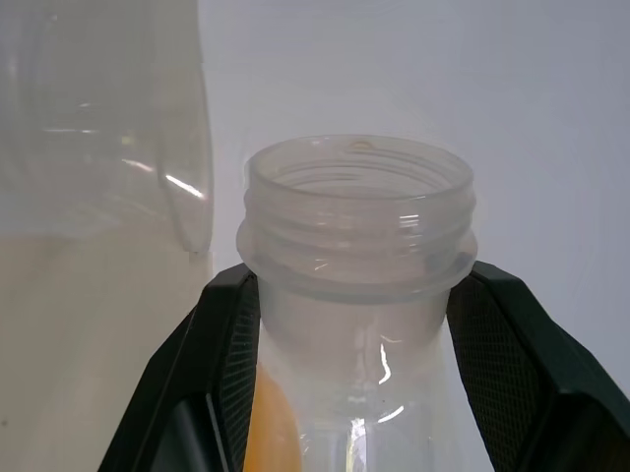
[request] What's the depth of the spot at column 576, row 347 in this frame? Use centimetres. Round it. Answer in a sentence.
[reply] From the viewpoint of this photo, the spot at column 576, row 347 is 6 cm away.
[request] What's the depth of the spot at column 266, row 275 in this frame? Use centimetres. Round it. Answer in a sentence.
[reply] From the viewpoint of this photo, the spot at column 266, row 275 is 8 cm away.
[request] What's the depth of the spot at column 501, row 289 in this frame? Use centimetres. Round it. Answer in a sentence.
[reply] From the viewpoint of this photo, the spot at column 501, row 289 is 7 cm away.
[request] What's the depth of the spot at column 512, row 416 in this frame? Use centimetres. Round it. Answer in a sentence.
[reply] From the viewpoint of this photo, the spot at column 512, row 416 is 6 cm away.
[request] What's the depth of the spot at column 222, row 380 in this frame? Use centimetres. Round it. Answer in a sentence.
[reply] From the viewpoint of this photo, the spot at column 222, row 380 is 6 cm away.
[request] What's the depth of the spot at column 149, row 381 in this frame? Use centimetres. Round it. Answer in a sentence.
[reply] From the viewpoint of this photo, the spot at column 149, row 381 is 6 cm away.
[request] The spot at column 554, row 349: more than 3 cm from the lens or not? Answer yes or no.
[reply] Yes
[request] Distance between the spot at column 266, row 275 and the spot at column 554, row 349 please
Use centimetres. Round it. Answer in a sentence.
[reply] The spot at column 554, row 349 lies at a distance from the spot at column 266, row 275 of about 5 cm.
